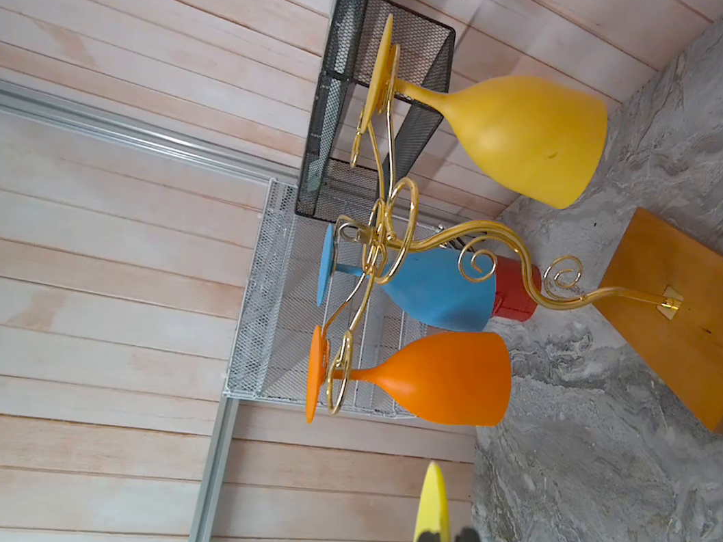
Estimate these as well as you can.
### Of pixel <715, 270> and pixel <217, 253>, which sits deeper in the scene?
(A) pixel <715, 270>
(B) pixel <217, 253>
B

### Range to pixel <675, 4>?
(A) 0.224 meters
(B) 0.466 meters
B

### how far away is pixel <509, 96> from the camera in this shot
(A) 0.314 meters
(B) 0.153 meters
A

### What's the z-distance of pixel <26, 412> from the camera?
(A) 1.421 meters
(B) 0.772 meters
B

